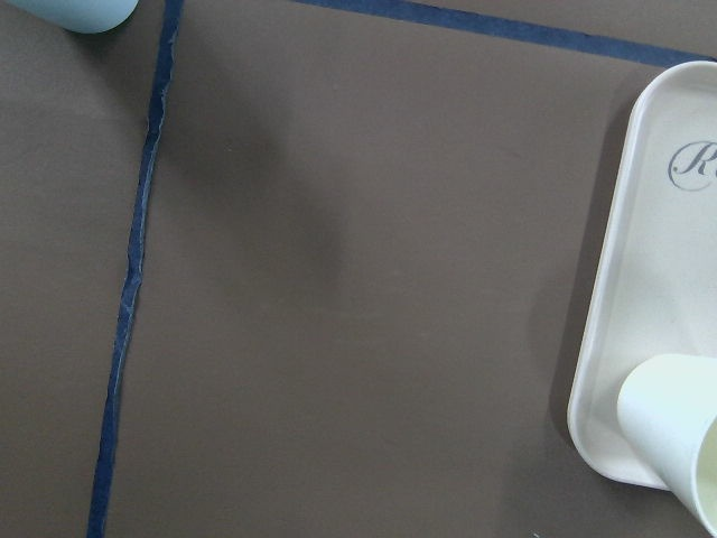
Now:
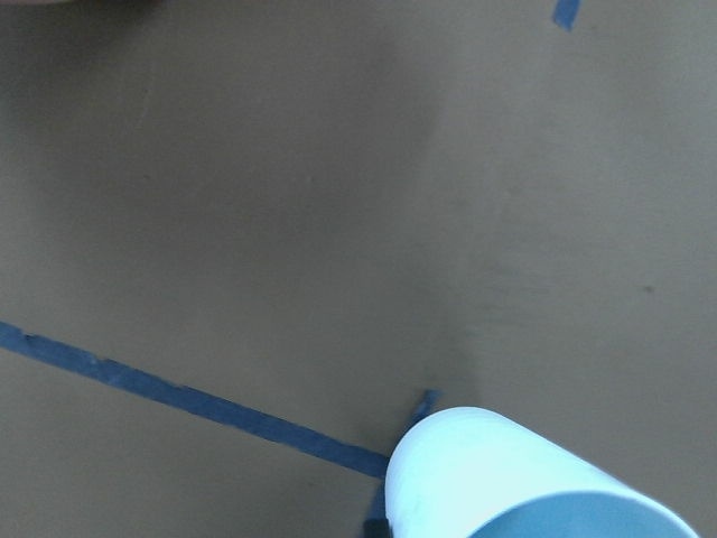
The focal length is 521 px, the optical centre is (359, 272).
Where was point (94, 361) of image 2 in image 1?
out of view
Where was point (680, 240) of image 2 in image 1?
out of view
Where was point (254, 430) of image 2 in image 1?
out of view
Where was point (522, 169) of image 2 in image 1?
out of view
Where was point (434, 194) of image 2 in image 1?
out of view
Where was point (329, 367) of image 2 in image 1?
out of view
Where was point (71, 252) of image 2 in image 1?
out of view
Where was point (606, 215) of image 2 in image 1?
out of view
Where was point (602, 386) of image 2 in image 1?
out of view
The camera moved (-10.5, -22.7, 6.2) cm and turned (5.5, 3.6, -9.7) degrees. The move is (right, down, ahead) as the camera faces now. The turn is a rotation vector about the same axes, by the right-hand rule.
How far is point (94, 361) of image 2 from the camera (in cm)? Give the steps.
Match in image 1: out of view, so can't triangulate
Depth by eye ≈ 20.8 cm
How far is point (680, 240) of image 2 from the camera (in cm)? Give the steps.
Match in image 1: out of view, so can't triangulate
Depth by eye ≈ 22.2 cm
